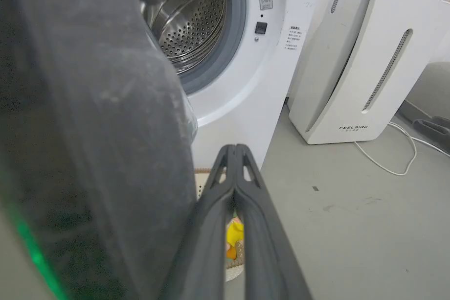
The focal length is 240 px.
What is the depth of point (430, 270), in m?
0.645
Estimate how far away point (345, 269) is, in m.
0.615
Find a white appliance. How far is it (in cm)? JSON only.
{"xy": [391, 10], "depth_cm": 67.2}
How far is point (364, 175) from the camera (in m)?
0.922
